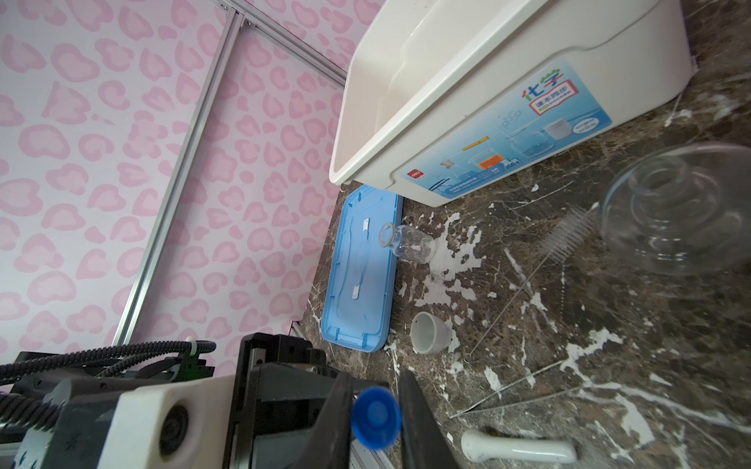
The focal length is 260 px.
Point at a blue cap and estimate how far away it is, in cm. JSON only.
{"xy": [375, 419], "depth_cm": 8.6}
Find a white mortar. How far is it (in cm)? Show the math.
Location: (431, 339)
Edges: (410, 331), (451, 337)
Apparent size = sqrt((451 - 410)**2 + (337 - 331)**2) = 41 px
Actual size ~ 5.0 cm
Depth = focal length * actual size / apparent size = 260 * 5.0 / 41 = 31.7 cm
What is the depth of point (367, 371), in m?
0.449
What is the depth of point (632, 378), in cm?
18.9
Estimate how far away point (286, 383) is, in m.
0.164
